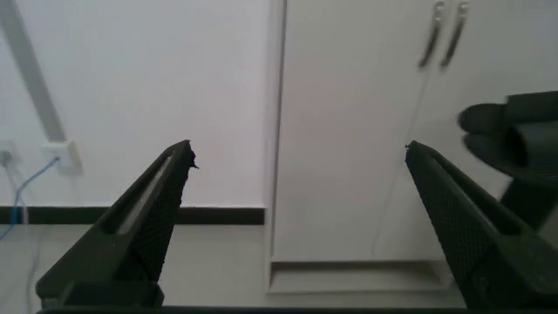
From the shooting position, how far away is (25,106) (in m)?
0.610

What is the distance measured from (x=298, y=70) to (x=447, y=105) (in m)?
0.238

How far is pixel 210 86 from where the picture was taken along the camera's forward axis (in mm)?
620

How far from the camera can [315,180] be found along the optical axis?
1.588 feet

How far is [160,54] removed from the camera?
1.909 feet

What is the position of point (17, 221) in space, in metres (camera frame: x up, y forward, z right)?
(-0.162, 0.750, -0.689)

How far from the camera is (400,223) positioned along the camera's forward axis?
1.835 feet

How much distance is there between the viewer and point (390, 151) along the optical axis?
1.526 ft

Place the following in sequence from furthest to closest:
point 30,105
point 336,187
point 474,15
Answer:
1. point 30,105
2. point 336,187
3. point 474,15

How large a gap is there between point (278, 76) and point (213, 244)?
520 mm

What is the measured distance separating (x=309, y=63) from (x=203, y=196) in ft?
1.652

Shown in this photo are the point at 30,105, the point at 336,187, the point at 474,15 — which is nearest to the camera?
the point at 474,15

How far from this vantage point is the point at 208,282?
664mm

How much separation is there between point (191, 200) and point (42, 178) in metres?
0.363

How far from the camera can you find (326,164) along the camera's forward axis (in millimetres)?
468

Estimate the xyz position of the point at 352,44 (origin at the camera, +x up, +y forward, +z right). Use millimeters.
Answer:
(152, 371, 99)

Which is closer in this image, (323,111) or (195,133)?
(323,111)

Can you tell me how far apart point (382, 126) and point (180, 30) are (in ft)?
1.413

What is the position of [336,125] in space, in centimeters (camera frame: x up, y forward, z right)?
(5.4, 43.1, 9.0)

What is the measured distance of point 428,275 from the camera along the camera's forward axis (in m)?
0.710

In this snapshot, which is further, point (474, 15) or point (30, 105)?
point (30, 105)

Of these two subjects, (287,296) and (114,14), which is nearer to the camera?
(114,14)

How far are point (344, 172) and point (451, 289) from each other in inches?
18.95
